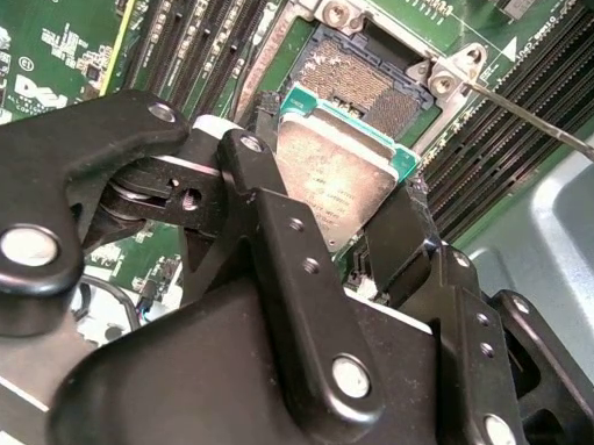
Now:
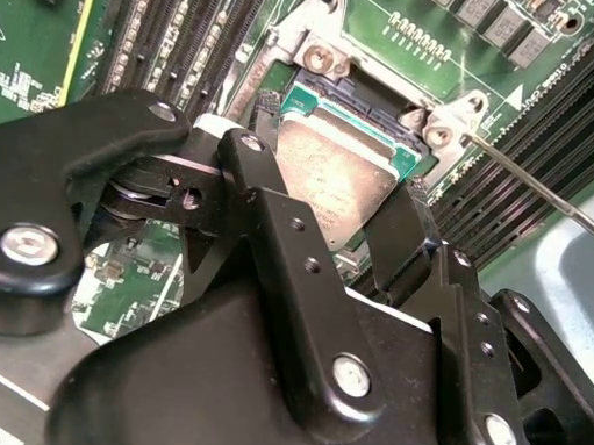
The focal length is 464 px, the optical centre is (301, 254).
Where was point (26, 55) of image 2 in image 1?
[75, 16]
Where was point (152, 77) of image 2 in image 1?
[187, 35]
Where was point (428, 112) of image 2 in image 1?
[432, 63]
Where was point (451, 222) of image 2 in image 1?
[454, 170]
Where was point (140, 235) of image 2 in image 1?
hidden
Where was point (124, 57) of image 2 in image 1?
[163, 16]
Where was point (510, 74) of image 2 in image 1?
[505, 27]
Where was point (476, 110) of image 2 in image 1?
[475, 62]
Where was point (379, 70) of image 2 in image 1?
[389, 24]
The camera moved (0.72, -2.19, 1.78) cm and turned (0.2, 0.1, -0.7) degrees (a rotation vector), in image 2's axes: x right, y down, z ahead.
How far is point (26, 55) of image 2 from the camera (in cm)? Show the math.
Match in image 1: (75, 16)
Lens distortion: small
Without the rotation = (75, 16) rotated by (-0.2, -0.1, 0.7) degrees = (77, 15)
Disparity in x = 77 - 26 = 51 px
Pixels from centre = 77 - 301 = -224 px
Depth = (focal length · move right - pixels from centre · move ahead) / disparity = (464 · 0.72 - (-224) · 1.78) / 51 = (334.08 - (-398.72)) / 51 = 732.8 / 51 = 14.4 cm
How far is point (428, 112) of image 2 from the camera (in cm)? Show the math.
Match in image 1: (432, 63)
Lens distortion: small
Without the rotation = (432, 63) rotated by (-0.2, -0.1, 0.7) degrees = (433, 67)
Disparity in y = 67 - 112 = -45 px
Pixels from centre = 67 - 254 = -187 px
Depth = (focal length · move down - pixels from centre · move ahead) / disparity = (464 · (-2.19) - (-187) · 1.78) / (-45) = (-1016.16 - (-332.86)) / (-45) = -683.3 / (-45) = 15.2 cm
